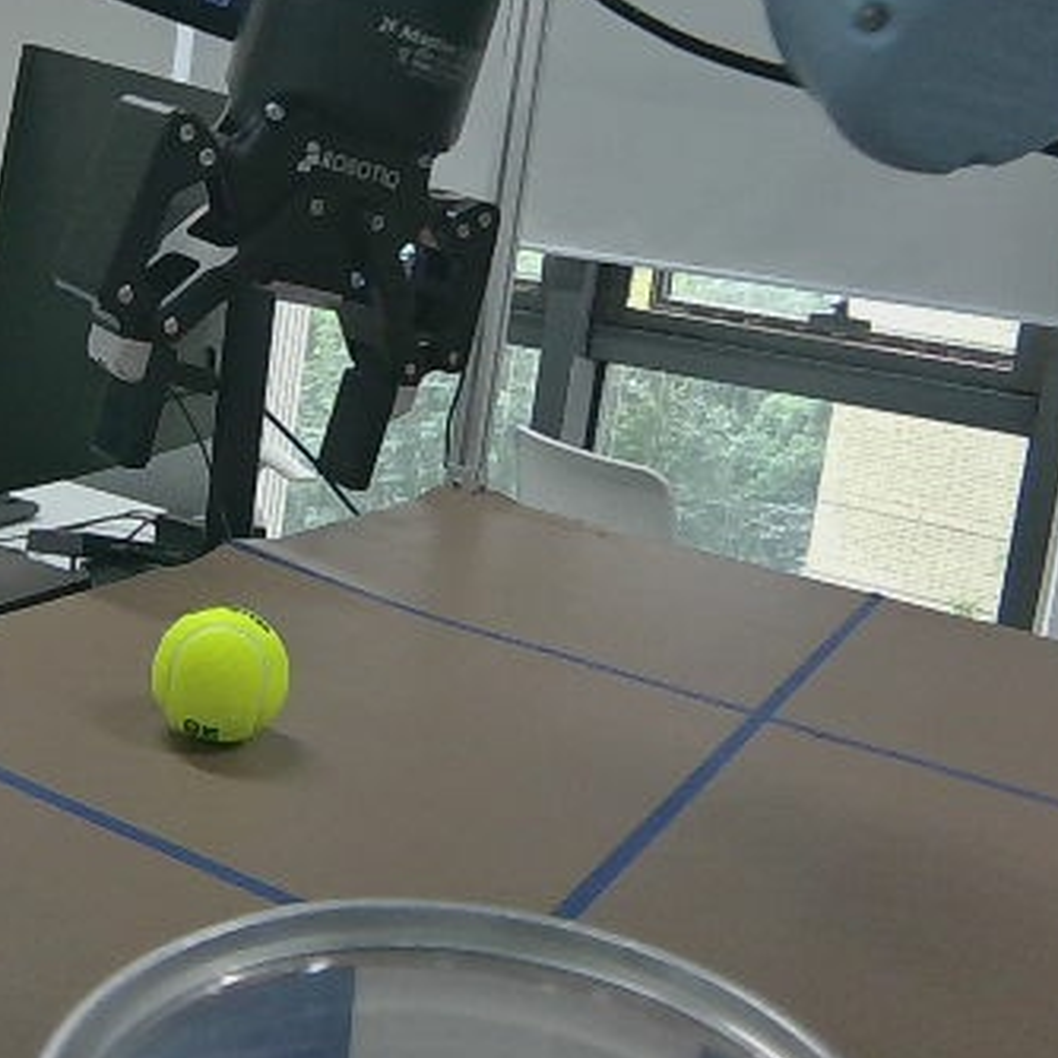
Side to side, the width of the ball at 223,660 is about 6.6 cm.
The scene depth at the ball at 223,660 is 72.0 cm.
